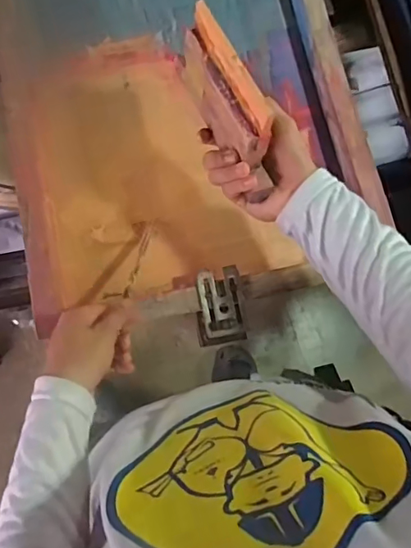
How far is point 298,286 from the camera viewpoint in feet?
2.020

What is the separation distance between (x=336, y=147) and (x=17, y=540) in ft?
1.873

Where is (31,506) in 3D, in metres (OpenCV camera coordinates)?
(-0.138, 0.182, 0.393)

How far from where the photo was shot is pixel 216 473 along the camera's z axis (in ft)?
1.185

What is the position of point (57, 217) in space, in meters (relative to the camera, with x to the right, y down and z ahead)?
(-0.194, -0.075, 0.627)

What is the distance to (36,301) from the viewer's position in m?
0.587

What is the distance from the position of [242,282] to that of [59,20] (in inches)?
17.64

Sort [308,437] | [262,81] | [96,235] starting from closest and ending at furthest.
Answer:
1. [308,437]
2. [96,235]
3. [262,81]

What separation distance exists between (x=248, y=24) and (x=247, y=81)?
0.326 metres

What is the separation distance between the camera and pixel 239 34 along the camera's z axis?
2.285ft

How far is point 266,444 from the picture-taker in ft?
1.229

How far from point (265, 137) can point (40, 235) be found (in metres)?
0.313

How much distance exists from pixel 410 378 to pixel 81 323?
0.299 meters

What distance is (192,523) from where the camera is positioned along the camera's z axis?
312mm

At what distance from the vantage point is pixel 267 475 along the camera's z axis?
34.1cm

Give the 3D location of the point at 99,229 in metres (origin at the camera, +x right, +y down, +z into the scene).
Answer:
(-0.138, -0.059, 0.631)

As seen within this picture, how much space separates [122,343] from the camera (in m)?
0.499

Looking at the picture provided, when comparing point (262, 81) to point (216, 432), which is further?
point (262, 81)

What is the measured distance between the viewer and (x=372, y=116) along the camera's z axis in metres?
1.435

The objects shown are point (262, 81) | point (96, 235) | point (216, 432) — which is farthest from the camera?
point (262, 81)

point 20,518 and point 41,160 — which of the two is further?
point 41,160

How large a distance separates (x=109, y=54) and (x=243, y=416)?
51.5 centimetres

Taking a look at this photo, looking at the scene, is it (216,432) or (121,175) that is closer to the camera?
(216,432)
